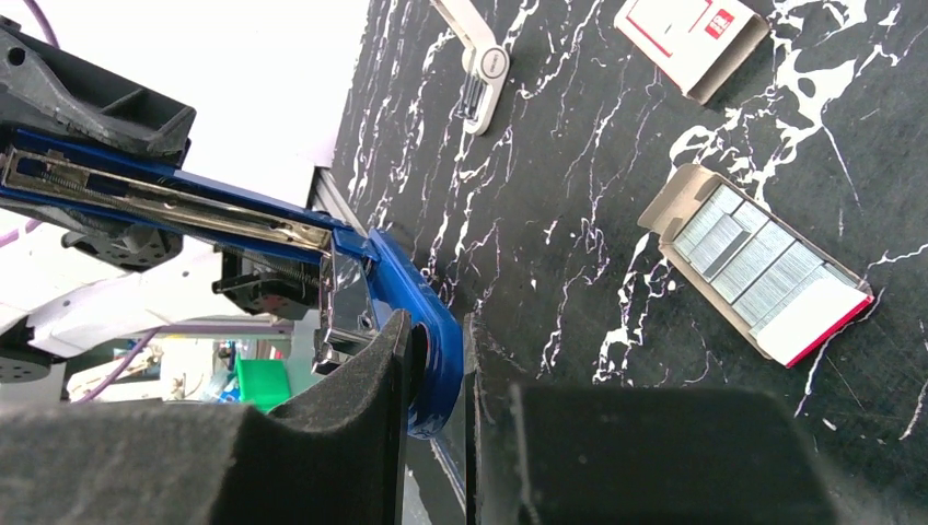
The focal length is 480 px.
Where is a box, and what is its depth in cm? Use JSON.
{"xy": [820, 303], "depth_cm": 16.0}
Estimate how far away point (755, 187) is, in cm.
19.4
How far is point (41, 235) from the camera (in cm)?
36.1
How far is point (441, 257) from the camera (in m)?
0.407
